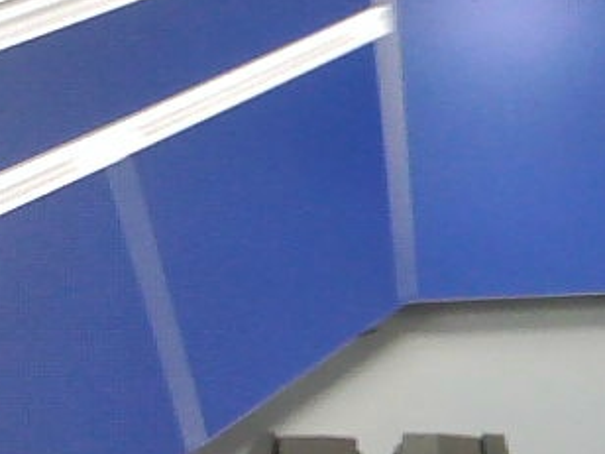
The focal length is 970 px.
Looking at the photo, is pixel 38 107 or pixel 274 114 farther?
pixel 274 114

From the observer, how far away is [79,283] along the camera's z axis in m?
0.935

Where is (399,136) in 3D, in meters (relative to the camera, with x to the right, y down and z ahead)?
(0.126, -0.117, 1.252)

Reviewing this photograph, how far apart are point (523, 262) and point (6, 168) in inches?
26.83

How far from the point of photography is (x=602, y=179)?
1171 millimetres

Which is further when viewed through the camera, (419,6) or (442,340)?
(442,340)

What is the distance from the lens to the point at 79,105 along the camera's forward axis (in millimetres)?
875

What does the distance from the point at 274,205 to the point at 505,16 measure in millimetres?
336

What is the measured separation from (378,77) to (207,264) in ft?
1.286

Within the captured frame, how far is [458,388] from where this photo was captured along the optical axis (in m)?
1.533

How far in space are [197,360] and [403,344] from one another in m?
0.582

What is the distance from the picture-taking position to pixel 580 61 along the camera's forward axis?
4.318ft

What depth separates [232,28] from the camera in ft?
2.941

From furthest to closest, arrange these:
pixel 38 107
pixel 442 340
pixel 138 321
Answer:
1. pixel 442 340
2. pixel 138 321
3. pixel 38 107

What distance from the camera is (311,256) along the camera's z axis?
112.5cm

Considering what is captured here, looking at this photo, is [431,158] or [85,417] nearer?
[85,417]

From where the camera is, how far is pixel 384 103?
4.224ft

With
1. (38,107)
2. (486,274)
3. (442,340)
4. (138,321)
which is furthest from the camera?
(442,340)

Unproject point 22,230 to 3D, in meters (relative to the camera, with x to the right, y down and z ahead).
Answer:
(-0.239, 0.004, 0.862)

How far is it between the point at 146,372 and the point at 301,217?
0.238 m

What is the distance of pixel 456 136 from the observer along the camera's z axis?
123.4cm

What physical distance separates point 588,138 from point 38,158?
24.55 inches

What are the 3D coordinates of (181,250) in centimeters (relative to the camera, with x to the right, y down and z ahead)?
(-14.0, 2.8, 114.6)
